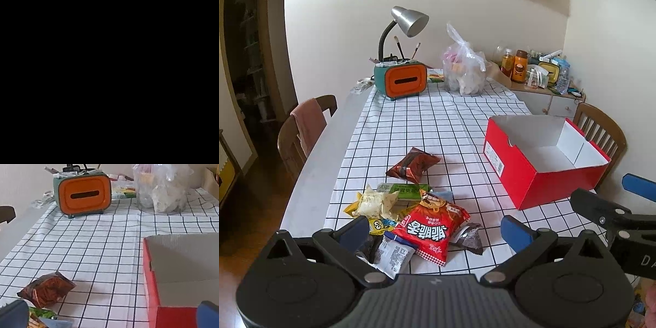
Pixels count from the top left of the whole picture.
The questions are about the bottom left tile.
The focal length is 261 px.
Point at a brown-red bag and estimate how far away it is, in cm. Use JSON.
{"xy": [47, 289], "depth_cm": 47.4}
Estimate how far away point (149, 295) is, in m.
0.426
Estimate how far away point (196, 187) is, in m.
1.243
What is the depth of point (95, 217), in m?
0.900
